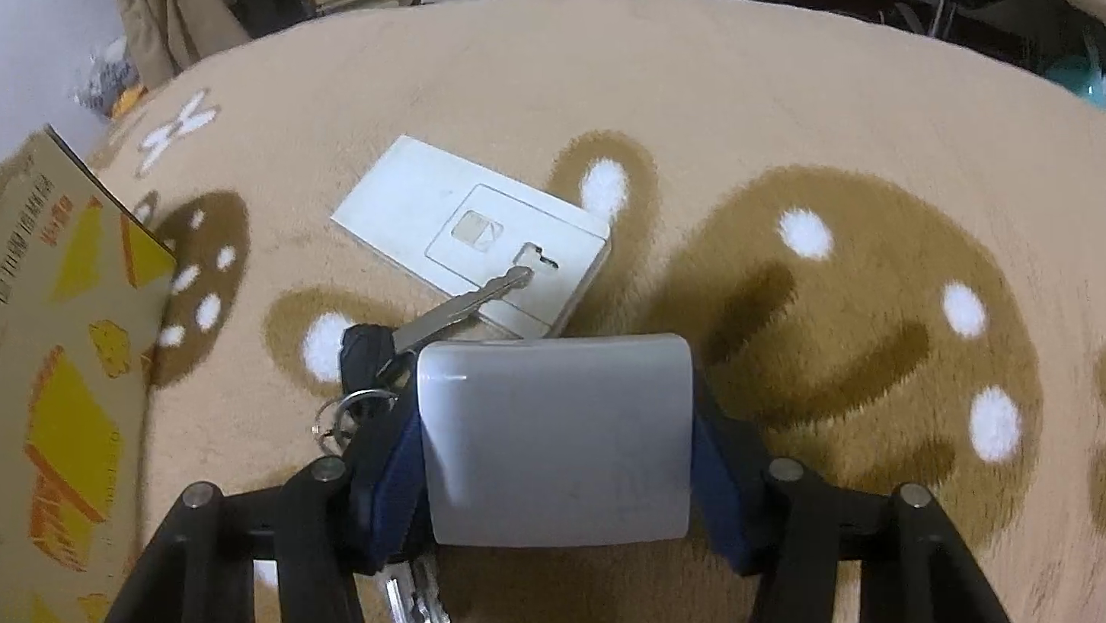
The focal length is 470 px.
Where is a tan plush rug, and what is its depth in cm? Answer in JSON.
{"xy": [823, 116], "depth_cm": 18.5}
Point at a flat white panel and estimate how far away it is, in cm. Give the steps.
Pixel: (436, 200)
Edges: (437, 289), (504, 175)
Apparent size = √((504 − 437)² + (289 − 175)²) = 132 px
Real size ≈ 4.8 cm
Depth = focal length × real size ÷ apparent size = 470 × 4.8 ÷ 132 = 17.1 cm
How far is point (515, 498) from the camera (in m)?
0.09
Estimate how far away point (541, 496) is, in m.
0.09
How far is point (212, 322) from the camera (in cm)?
16.8
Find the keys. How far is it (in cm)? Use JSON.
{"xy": [421, 611], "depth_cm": 10.6}
